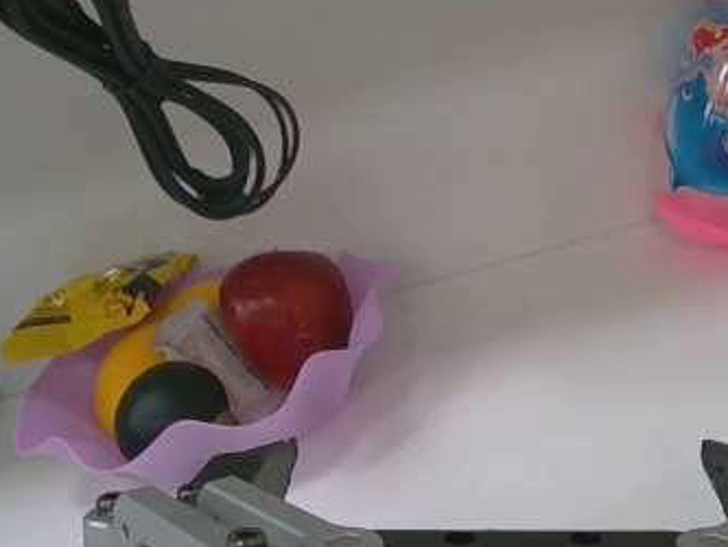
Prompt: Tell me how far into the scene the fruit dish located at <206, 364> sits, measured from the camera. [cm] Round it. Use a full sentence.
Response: The fruit dish located at <206, 364> lies at roughly 50cm from the camera.

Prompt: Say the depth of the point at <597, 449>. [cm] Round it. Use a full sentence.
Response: Relative to the camera, the point at <597, 449> sits at a depth of 39cm.

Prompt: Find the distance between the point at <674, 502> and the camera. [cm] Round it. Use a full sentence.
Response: The depth at the point at <674, 502> is 35cm.

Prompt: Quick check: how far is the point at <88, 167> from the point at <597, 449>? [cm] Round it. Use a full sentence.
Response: The straight-line distance between the point at <88, 167> and the point at <597, 449> is 38cm.

